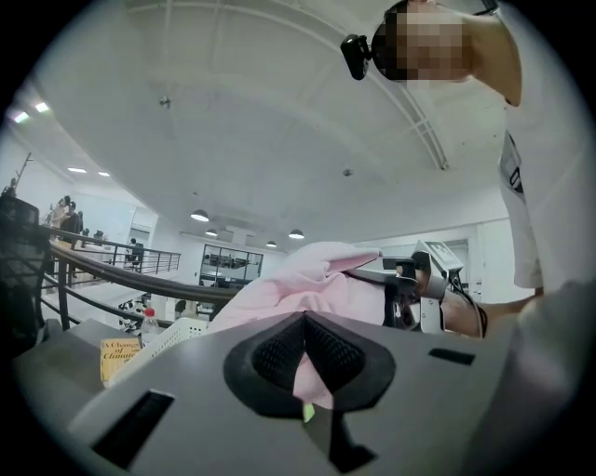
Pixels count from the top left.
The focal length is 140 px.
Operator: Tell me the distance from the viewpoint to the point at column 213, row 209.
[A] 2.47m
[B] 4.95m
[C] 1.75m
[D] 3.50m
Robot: B
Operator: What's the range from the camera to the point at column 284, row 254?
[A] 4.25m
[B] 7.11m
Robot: B
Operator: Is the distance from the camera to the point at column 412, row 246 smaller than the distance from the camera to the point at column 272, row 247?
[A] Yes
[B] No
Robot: A
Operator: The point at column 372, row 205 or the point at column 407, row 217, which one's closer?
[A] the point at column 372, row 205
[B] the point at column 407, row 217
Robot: B
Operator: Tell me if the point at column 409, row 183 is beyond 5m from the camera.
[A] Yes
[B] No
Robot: B
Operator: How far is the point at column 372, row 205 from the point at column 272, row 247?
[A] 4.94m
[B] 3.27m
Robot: A
